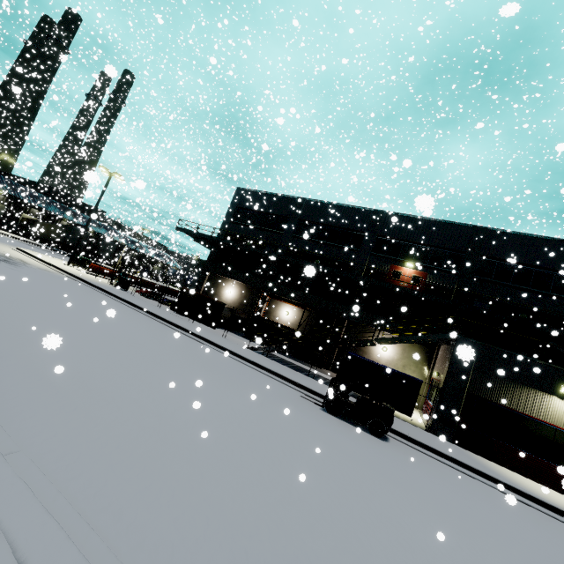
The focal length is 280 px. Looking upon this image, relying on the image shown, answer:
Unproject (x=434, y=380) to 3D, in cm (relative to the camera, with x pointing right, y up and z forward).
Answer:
(1097, -709, 2034)

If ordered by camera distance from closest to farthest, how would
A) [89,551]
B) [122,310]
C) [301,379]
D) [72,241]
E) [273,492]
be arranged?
1. [89,551]
2. [273,492]
3. [301,379]
4. [122,310]
5. [72,241]

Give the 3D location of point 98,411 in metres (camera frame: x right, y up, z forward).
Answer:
(-3.45, -2.42, 5.29)

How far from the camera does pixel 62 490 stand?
11.1 ft

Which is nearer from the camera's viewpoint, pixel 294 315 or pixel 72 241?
pixel 294 315

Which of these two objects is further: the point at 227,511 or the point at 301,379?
the point at 301,379

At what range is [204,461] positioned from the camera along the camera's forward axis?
4984 millimetres

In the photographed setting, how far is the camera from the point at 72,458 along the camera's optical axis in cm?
392

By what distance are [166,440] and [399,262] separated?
23.0m

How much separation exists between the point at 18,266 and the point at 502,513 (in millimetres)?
25838

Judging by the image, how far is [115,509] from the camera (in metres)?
3.38

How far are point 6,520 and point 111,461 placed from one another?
172 centimetres

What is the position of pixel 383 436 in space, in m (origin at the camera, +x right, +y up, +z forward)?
(3.92, -5.95, 10.85)

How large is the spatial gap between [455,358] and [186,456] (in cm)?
1377

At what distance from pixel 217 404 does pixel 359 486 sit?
398 centimetres

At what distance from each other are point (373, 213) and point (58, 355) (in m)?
24.9

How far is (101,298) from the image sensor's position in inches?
699

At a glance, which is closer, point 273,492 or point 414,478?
point 273,492

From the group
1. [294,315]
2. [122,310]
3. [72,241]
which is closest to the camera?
[122,310]

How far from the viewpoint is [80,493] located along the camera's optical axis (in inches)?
134

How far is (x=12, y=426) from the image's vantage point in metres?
4.10

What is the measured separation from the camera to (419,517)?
5.86 metres

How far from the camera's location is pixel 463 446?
1323 centimetres
